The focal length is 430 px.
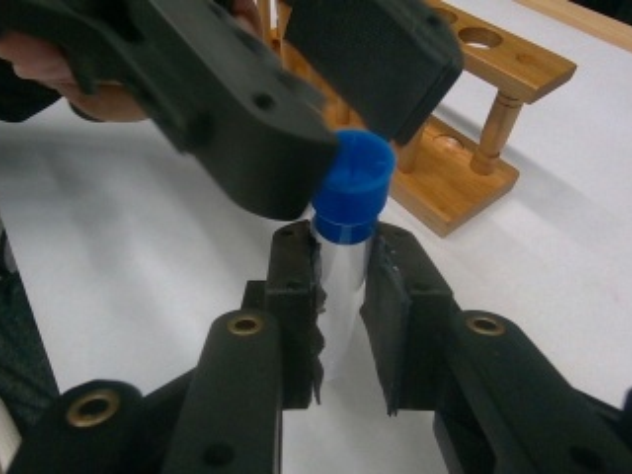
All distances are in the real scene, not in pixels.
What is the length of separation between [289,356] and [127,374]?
150 millimetres

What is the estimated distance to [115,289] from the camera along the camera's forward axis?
22.3cm

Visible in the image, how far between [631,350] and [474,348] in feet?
0.652

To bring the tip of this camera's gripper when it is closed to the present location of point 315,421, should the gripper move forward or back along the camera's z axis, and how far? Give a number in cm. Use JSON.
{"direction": "forward", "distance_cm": 7.3}

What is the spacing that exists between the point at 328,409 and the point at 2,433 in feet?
0.538

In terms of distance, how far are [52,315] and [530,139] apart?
0.322 metres

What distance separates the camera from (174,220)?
253 mm

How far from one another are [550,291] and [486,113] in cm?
15.6

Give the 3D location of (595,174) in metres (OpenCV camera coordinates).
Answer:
(0.184, -0.041, 0.290)

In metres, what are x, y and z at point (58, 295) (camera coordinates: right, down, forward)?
(-0.136, 0.031, 0.219)

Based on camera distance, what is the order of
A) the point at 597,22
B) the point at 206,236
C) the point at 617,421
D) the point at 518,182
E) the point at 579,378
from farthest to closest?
1. the point at 597,22
2. the point at 518,182
3. the point at 206,236
4. the point at 579,378
5. the point at 617,421

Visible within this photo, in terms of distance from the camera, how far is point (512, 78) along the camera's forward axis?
0.672 ft

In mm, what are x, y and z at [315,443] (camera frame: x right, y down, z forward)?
(-1, 87, 180)

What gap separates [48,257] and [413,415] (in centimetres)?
20.9

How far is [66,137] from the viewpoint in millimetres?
299

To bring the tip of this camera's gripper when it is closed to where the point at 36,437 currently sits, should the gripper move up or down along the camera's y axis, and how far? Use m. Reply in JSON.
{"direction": "down", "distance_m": 0.018}

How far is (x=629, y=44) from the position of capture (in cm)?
43.7

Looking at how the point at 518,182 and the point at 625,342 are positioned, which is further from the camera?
the point at 518,182

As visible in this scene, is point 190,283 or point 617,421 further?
point 190,283

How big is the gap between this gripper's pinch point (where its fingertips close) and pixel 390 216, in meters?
0.156

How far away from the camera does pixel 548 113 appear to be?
331mm

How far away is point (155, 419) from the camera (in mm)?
59

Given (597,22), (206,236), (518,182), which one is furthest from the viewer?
(597,22)

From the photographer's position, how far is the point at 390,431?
0.184 metres

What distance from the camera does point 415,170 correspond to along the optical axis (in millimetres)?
265

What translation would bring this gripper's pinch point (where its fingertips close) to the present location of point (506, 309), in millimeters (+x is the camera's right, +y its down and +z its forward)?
(94, 31, 111)

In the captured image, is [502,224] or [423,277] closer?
[423,277]
